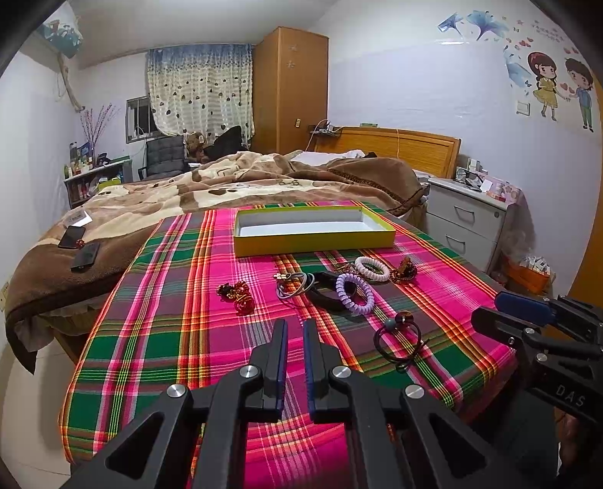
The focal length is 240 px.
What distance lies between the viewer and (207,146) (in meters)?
2.362

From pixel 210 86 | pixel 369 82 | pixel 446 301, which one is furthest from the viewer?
pixel 210 86

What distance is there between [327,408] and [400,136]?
1738 millimetres

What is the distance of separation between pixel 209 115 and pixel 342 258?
9.030 ft

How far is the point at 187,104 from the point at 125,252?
2.472 meters

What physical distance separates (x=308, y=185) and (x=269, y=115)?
1.430 m

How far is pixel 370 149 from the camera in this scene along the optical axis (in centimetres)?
169.2

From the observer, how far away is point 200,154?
2.297 m

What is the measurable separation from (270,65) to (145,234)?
223.0 centimetres

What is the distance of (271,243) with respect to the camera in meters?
0.361

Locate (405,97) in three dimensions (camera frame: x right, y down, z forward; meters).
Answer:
(0.761, -1.094, 1.364)

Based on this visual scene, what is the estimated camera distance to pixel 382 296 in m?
0.278

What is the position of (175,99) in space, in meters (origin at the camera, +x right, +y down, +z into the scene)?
(-1.402, -1.694, 2.033)

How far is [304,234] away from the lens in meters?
0.365

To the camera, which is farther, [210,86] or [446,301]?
[210,86]

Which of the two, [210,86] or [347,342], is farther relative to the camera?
[210,86]

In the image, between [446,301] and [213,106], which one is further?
[213,106]

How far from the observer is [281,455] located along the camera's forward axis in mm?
107

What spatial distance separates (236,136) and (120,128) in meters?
1.437

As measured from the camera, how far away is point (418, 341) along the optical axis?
0.651 ft

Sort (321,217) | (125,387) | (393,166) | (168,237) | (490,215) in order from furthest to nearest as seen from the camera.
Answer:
(393,166)
(490,215)
(321,217)
(168,237)
(125,387)

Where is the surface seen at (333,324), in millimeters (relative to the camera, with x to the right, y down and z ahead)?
(33, 83, 232)

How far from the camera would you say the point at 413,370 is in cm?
17.4
